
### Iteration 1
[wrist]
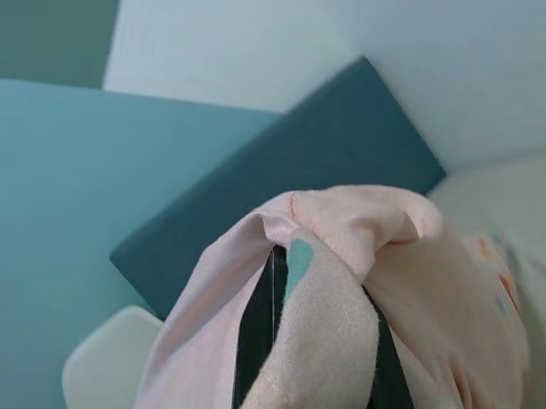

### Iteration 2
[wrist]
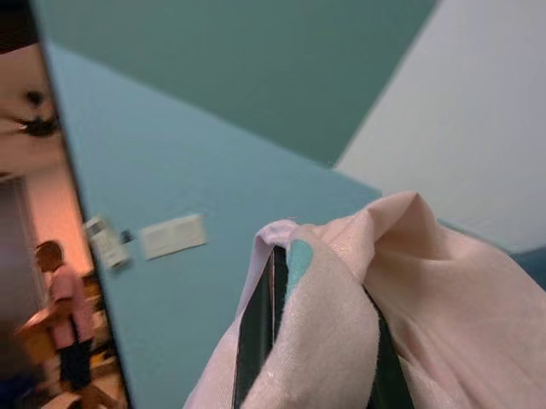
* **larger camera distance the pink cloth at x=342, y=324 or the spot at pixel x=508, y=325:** the spot at pixel x=508, y=325
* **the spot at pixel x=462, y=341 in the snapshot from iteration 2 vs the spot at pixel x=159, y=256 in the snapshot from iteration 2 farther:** the spot at pixel x=159, y=256 in the snapshot from iteration 2
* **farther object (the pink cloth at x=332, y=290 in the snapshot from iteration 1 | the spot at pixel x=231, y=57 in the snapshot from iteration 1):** the spot at pixel x=231, y=57 in the snapshot from iteration 1
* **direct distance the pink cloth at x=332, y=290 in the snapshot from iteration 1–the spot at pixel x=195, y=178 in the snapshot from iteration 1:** 84.1 centimeters
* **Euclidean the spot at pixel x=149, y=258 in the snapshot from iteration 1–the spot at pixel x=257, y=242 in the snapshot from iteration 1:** 74.7 centimeters
